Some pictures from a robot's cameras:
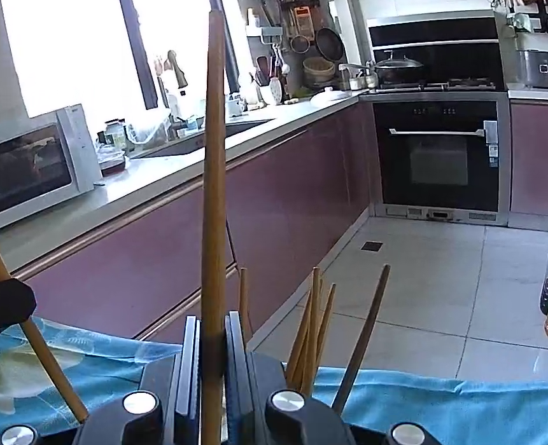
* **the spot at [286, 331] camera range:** 1.6 m.
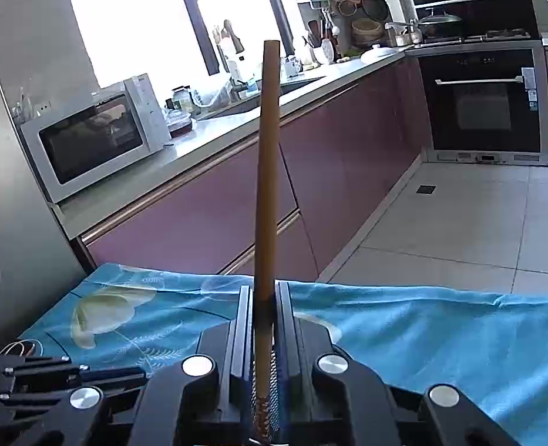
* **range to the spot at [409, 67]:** 2.0 m.
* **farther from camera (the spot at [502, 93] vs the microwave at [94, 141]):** The spot at [502, 93].
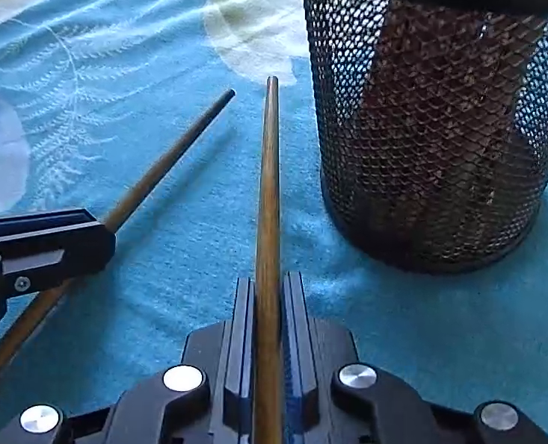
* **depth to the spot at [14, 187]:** 0.2 m.
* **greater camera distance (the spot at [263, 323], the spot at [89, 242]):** The spot at [89, 242].
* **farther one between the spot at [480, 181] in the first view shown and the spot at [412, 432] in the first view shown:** The spot at [480, 181] in the first view shown.
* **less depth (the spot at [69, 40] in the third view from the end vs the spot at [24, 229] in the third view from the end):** The spot at [24, 229] in the third view from the end.
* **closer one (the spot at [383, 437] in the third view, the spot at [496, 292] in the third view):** The spot at [383, 437] in the third view.
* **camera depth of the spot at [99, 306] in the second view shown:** 0.5 m.
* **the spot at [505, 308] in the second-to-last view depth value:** 0.3 m.
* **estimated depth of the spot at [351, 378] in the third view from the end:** 0.2 m.
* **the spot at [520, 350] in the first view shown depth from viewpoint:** 1.2 m.
